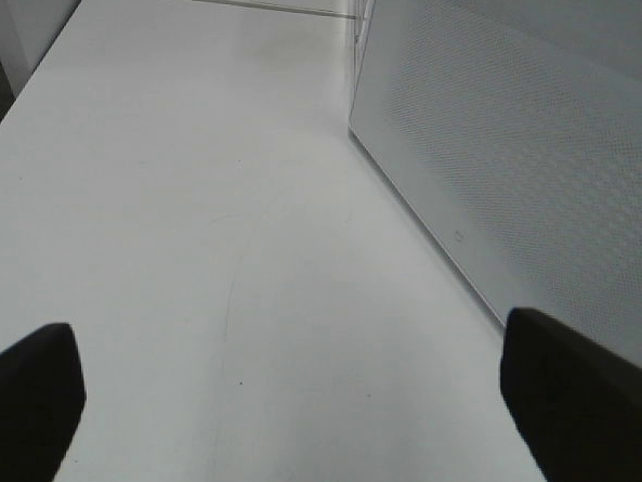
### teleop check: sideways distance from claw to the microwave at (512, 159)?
149 millimetres to the right.

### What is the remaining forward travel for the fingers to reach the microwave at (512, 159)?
247 millimetres in the pointing direction.

